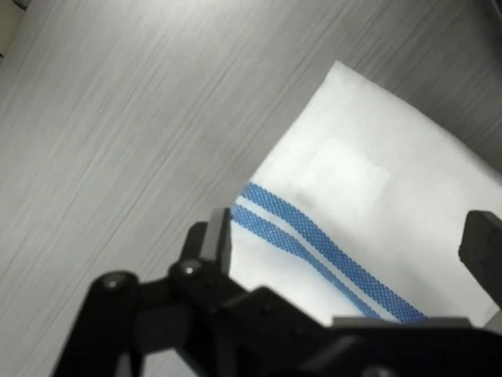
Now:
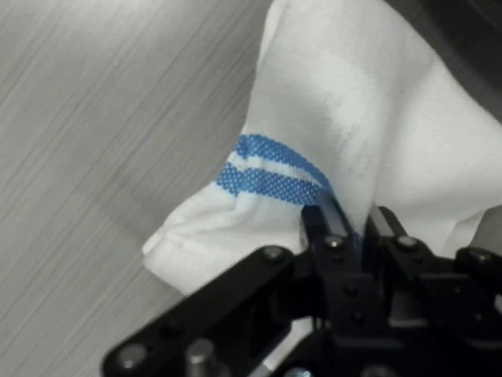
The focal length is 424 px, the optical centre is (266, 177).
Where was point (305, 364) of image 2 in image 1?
on the gripper
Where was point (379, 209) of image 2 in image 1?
moved
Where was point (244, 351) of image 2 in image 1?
on the gripper
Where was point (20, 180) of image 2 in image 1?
[161, 245]
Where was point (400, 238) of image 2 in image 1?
on the gripper
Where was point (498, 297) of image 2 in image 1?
on the gripper
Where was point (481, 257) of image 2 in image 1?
on the gripper
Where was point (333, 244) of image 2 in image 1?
on the gripper
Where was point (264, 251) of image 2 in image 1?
on the gripper
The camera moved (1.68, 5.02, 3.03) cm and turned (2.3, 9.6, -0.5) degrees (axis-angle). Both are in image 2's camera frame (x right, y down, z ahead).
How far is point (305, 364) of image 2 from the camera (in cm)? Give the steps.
Match in image 1: it moves with the camera, so can't triangulate
Estimated depth ≈ 8.5 cm
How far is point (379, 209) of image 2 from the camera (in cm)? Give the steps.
Match in image 1: it moved, so can't triangulate
Estimated depth ≈ 15.7 cm
